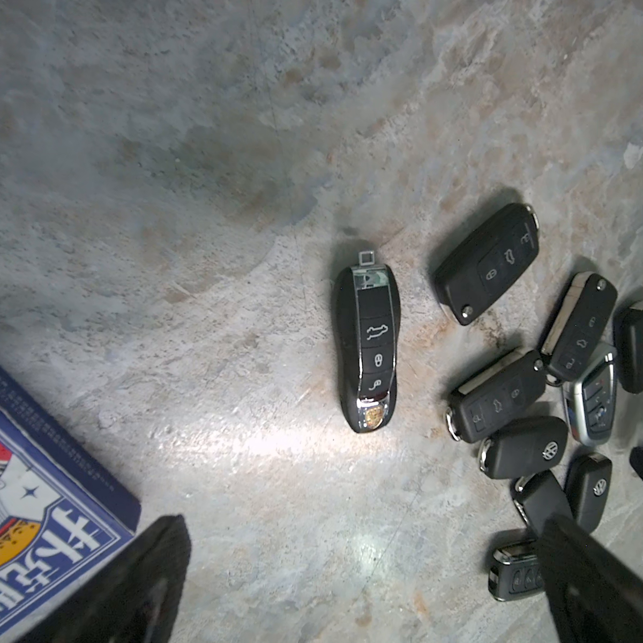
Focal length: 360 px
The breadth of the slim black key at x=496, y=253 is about 0.033 m.
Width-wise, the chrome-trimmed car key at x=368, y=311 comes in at 0.027 m.
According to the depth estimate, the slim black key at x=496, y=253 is 0.177 m from the camera.
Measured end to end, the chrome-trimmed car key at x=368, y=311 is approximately 0.081 m.
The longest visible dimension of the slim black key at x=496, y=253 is 0.065 m.
